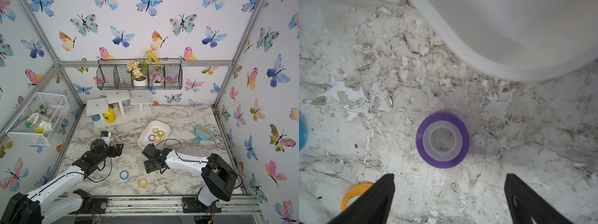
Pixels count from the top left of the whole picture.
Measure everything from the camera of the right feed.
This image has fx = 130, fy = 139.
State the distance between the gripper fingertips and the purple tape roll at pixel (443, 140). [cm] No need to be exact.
That's about 4 cm.

